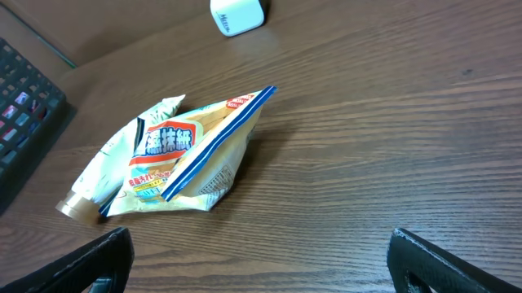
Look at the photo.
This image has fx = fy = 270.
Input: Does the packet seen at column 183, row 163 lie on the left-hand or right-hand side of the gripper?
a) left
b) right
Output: a
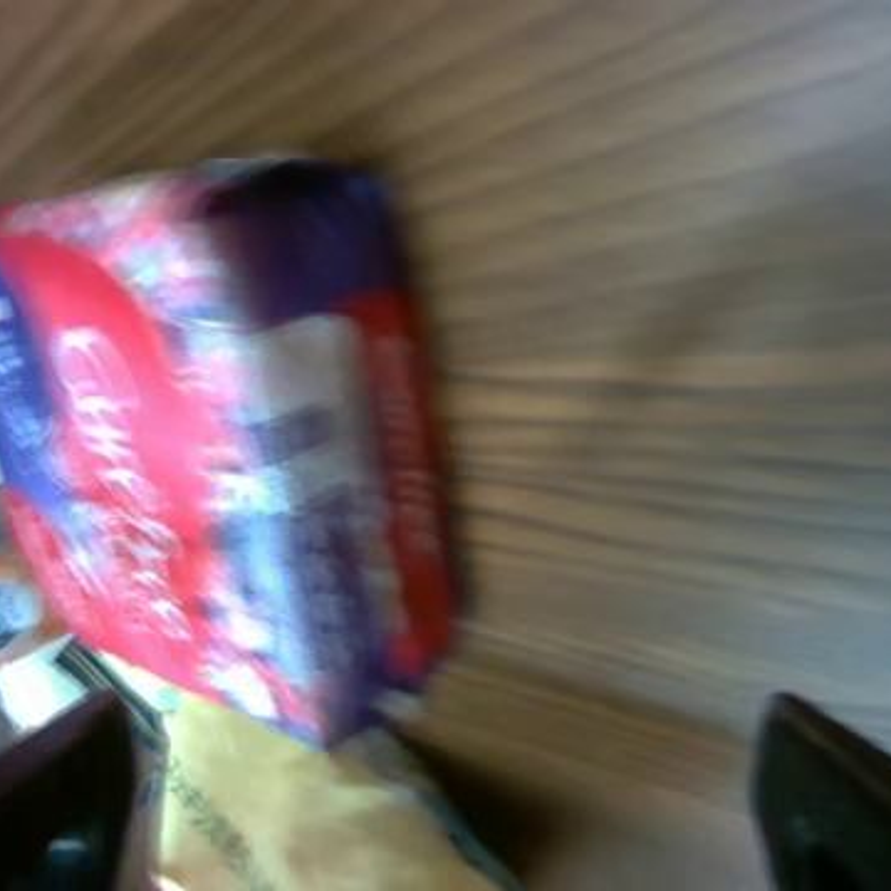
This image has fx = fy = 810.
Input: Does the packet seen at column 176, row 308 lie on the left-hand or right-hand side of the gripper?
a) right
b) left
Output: b
